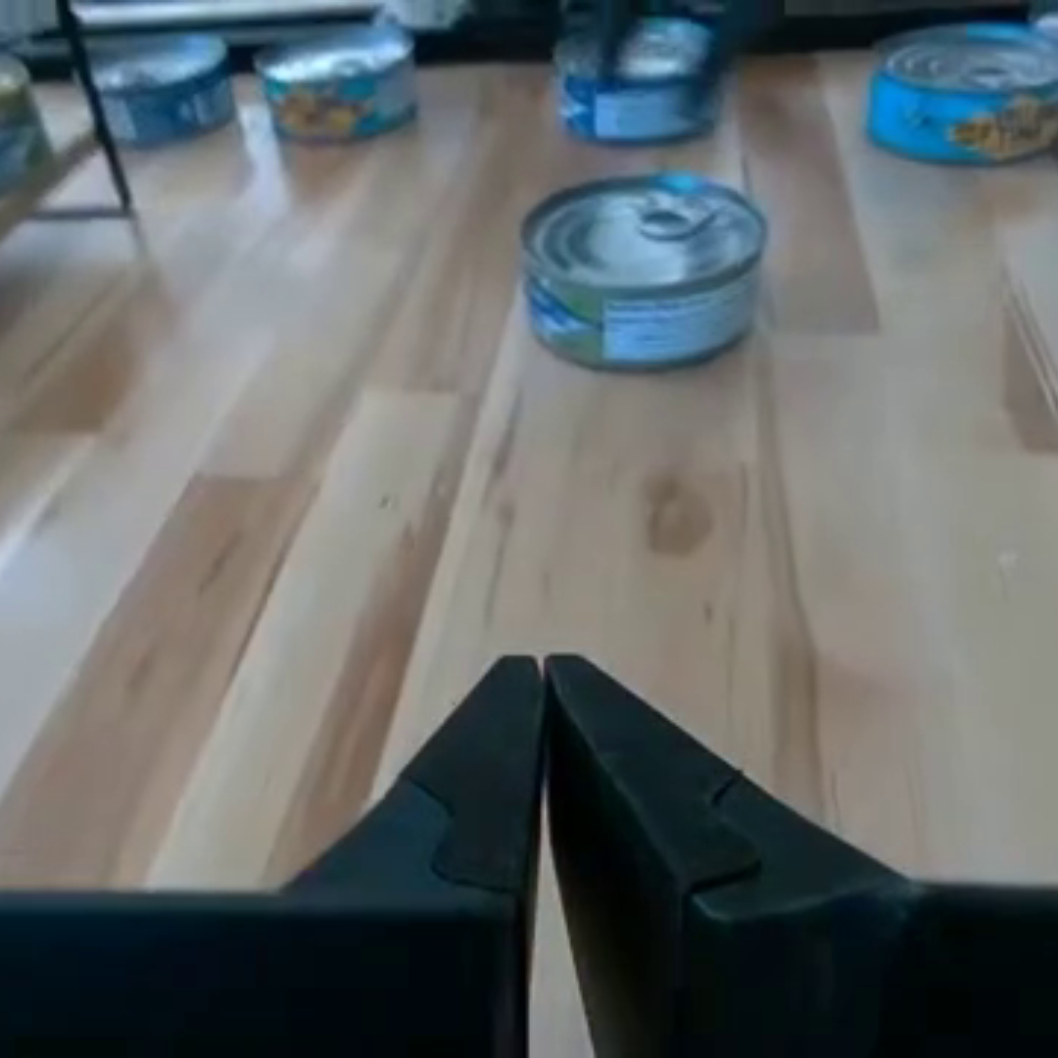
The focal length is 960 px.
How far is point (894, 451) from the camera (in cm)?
28.1
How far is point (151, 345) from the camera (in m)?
0.37
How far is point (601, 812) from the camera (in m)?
0.08
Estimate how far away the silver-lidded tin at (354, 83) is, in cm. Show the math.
True span: about 7.8 cm
Edge pixels: (269, 104), (412, 70)
Span in pixels = sqrt((412 - 269)^2 + (104 - 70)^2) = 147 px
Distance from the camera = focal length * true span / span in pixels = 960 * 7.8 / 147 = 50.9 cm
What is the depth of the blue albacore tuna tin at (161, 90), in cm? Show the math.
True span: about 7.0 cm
Edge pixels: (104, 100), (228, 79)
Span in pixels = sqrt((228 - 104)^2 + (100 - 79)^2) = 126 px
Distance from the camera = focal length * true span / span in pixels = 960 * 7.0 / 126 = 53.3 cm
